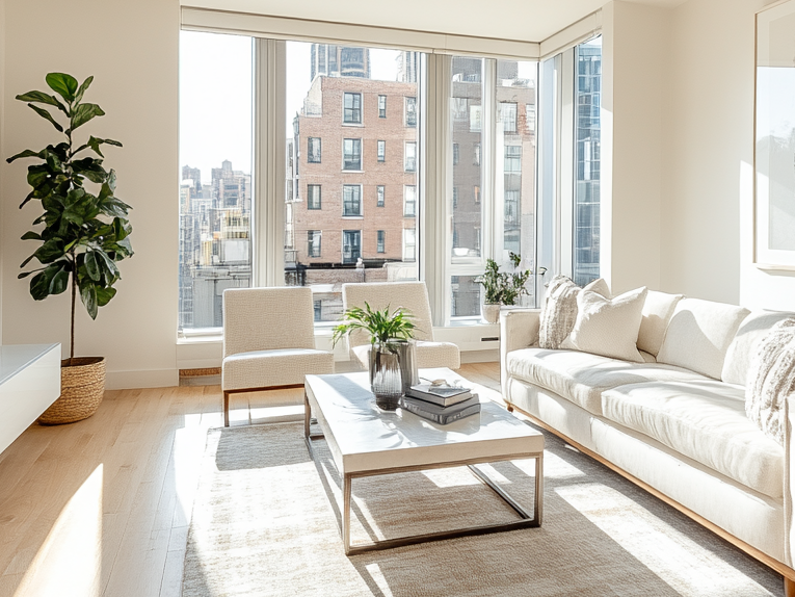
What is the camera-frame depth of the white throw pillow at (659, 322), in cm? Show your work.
Edges: (667, 292), (641, 350)
True span across the view ≈ 36.1 cm
Apparent span = sqrt((667 - 641)^2 + (350 - 292)^2) = 64 px
Focal length ≈ 700 px
Distance = focal length * true span / apparent span = 700 * 36.1 / 64 = 394.8 cm
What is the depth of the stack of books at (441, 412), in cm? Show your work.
Edges: (402, 397), (480, 411)
True span across the view ≈ 32.5 cm
Apparent span = sqrt((480 - 402)^2 + (411 - 397)^2) = 79 px
Distance = focal length * true span / apparent span = 700 * 32.5 / 79 = 288.0 cm
